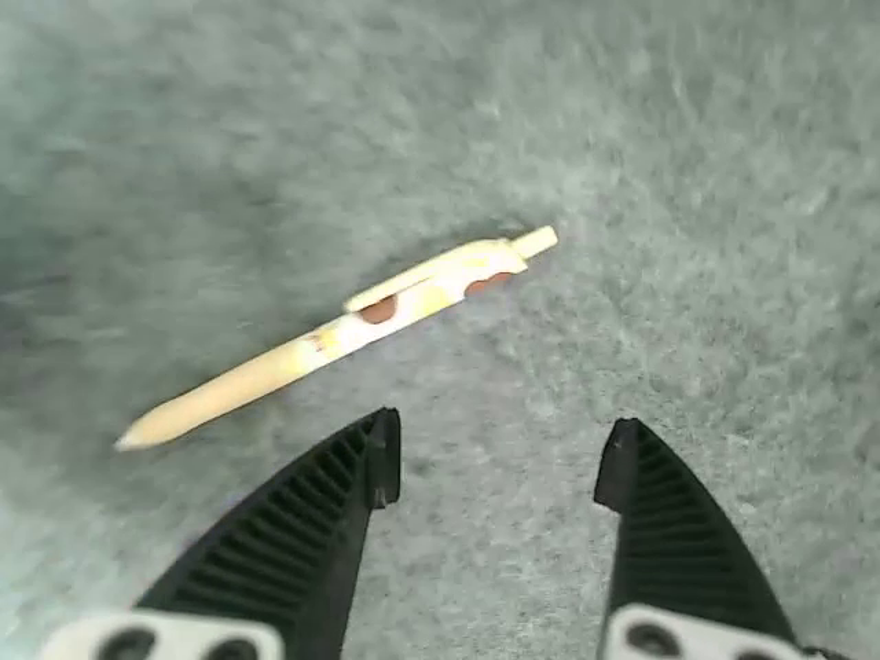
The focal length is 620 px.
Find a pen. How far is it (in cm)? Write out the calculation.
Location: (345, 332)
Edge pixels: (119, 437), (551, 228)
Size in the image = √((551 - 119)² + (437 - 228)²) = 480 px
Physical size ≈ 15.2 cm
Depth = focal length × physical size / size in the image = 620 × 15.2 / 480 = 19.6 cm
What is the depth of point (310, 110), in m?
0.163
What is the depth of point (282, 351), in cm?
18.8
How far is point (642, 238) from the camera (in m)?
0.177
